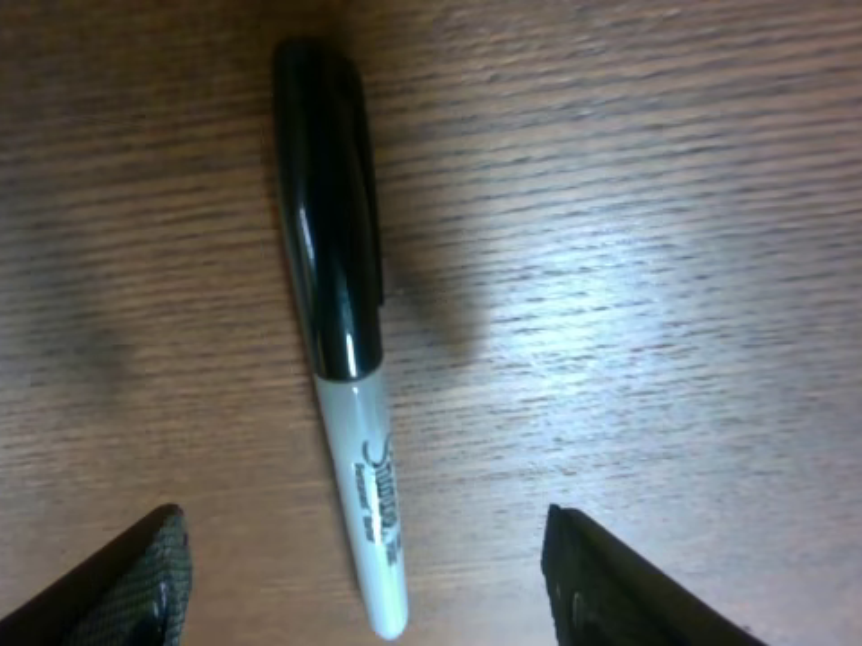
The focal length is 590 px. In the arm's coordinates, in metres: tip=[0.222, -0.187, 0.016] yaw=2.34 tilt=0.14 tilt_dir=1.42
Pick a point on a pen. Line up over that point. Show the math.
Pen: at (329, 214)
Spot straight below the gripper: (362, 458)
Error right in the image: about -0.004 m
Error up in the image: about 0.049 m
Image right, in the arm's axes = (cos(yaw), sin(yaw)) = (cos(2.34), sin(2.34)) = (-0.696, 0.718)
Image up, in the arm's axes = (-sin(yaw), cos(yaw)) = (-0.718, -0.696)
Move = error right * image right + error up * image up = -0.004 * (-0.696, 0.718) + 0.049 * (-0.718, -0.696) = (-0.032, -0.037) m
New position = tip + move = (0.222, -0.187) + (-0.032, -0.037) = (0.190, -0.224) m
Distance to move = sqrt((-0.032)^2 + (-0.037)^2) = 0.049 m
Lined up to begin with (within 0.02 m)? 0.049 >= 0.02, so no
